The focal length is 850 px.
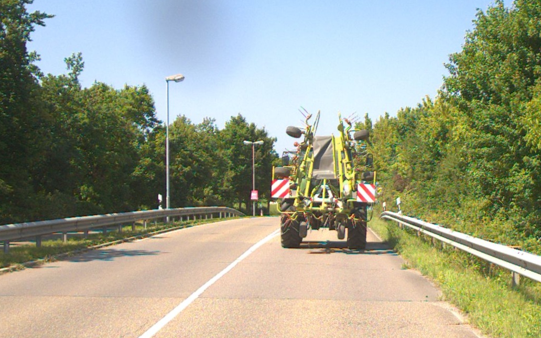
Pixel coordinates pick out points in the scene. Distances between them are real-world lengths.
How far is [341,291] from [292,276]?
2445 mm

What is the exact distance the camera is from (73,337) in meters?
8.89

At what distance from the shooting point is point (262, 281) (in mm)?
14449

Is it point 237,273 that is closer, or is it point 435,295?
point 435,295

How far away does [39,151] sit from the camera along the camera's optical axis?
1373 inches

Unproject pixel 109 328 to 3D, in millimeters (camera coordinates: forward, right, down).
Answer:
(9497, -1771, 1680)

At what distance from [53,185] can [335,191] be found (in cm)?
2153

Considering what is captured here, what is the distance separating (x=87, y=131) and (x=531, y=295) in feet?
108

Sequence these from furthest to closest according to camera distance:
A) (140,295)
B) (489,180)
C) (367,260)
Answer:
(489,180) → (367,260) → (140,295)

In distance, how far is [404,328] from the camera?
959 cm

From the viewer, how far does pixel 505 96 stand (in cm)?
1826

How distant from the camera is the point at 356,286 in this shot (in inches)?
542

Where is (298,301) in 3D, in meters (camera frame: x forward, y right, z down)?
(11.78, 0.39, 1.77)

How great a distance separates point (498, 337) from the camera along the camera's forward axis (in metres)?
8.62

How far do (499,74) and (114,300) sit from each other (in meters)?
12.0

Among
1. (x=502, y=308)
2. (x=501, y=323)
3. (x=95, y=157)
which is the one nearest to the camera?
(x=501, y=323)

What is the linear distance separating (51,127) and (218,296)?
89.9 feet

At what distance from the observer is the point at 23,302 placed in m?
11.7

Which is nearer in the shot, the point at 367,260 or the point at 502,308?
the point at 502,308

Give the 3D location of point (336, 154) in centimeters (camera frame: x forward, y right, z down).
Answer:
(2256, 178, -36)

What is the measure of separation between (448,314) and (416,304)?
98 cm

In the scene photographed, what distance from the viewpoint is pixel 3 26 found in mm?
32624
